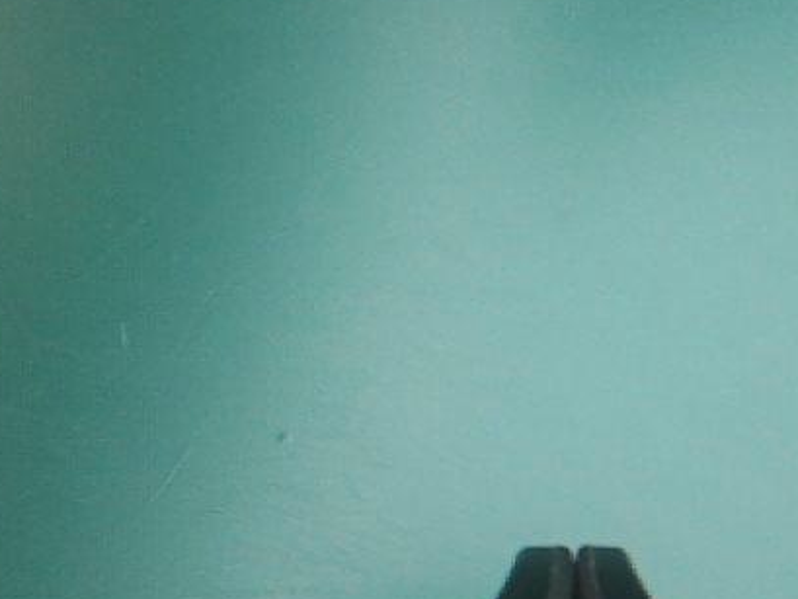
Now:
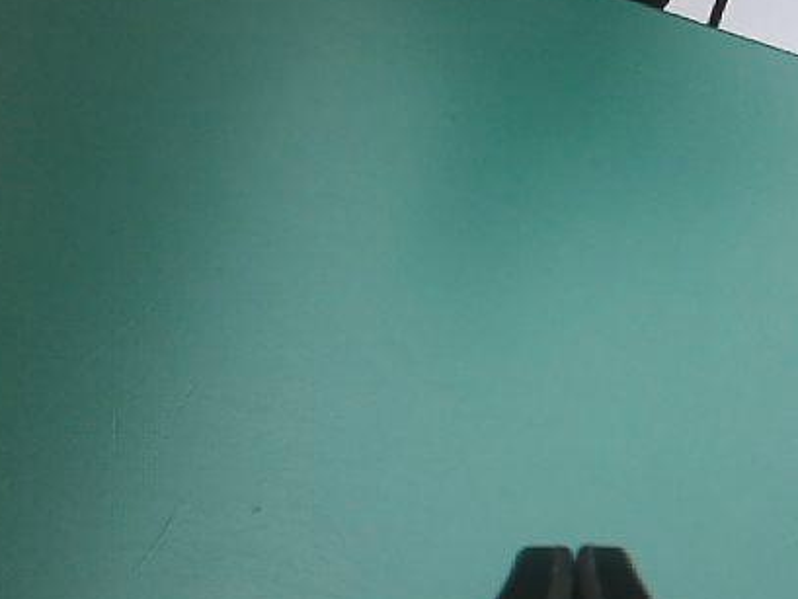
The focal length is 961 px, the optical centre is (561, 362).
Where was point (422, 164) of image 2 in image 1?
[483, 9]
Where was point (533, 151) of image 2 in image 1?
out of view
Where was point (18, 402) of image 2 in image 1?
[11, 305]
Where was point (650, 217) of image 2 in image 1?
[767, 73]
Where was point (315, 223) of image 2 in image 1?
[352, 86]
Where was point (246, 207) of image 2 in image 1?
[271, 67]
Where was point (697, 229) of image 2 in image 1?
out of view
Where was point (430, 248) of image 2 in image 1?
[490, 117]
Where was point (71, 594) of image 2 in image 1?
[72, 527]
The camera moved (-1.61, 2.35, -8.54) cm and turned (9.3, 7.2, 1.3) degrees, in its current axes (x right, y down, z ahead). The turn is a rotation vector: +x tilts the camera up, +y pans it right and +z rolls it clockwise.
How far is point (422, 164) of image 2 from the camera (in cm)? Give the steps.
Match in image 1: (483, 9)
Lens distortion: small
Without the rotation = (483, 9) rotated by (-9.3, -7.2, -1.3) degrees = (359, 176)
Disparity in x = 359 - 422 = -63 px
Pixels from centre = 359 - 561 = -202 px
Depth = (focal length * move right - pixels from centre * move ahead) / disparity = (961 * (-1.61) - (-202) * (-8.54)) / (-63) = (-1547.21 - 1725.08) / (-63) = -3272.29 / (-63) = 51.9 cm
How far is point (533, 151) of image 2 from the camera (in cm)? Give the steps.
Match in image 1: out of view, so can't triangulate
Depth ~ 55.0 cm
